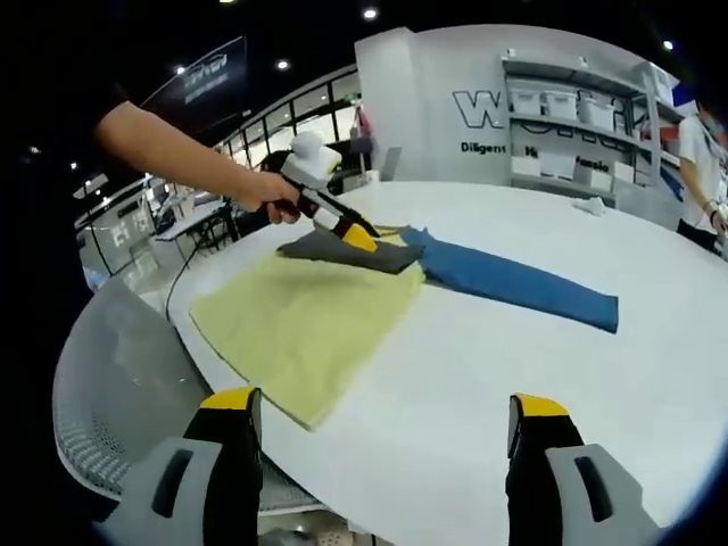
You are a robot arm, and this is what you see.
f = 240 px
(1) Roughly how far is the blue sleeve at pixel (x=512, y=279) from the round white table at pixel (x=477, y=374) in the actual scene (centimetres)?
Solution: Straight line: 18.0 centimetres.
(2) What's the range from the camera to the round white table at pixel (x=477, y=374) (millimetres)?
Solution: About 196 millimetres from the camera.
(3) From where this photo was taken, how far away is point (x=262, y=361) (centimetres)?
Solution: Looks like 24.0 centimetres.
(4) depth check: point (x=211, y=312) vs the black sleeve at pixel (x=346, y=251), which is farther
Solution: The black sleeve at pixel (x=346, y=251), by depth.
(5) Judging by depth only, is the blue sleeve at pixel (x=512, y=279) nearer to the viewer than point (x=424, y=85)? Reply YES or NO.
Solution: YES.
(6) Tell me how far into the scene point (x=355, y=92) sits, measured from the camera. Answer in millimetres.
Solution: 2917 millimetres.
